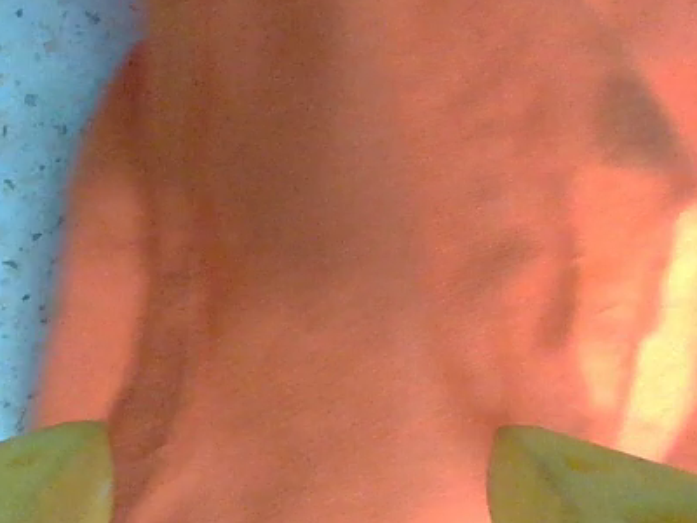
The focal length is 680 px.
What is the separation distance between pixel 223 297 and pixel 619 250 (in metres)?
0.126

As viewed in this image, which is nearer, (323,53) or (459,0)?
(323,53)

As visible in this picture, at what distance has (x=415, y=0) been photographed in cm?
16.9

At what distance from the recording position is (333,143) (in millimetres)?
158

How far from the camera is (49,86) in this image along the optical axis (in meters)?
0.137

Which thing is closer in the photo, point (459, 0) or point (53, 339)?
point (53, 339)

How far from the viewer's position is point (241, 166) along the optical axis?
0.153 m

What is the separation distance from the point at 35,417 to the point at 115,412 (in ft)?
0.058

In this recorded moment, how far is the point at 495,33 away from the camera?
182 mm

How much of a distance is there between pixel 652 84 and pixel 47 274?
17.7 cm

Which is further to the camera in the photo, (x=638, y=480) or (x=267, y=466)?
(x=267, y=466)

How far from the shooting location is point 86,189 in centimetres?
14.5

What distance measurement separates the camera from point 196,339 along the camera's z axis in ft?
0.507

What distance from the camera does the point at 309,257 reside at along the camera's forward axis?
160 mm

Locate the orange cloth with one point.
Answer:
(429, 143)

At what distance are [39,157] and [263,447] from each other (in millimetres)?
83

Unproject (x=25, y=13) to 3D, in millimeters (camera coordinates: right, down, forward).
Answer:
(-67, -52, 132)

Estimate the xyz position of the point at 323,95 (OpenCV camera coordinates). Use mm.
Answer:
(-6, -38, 155)
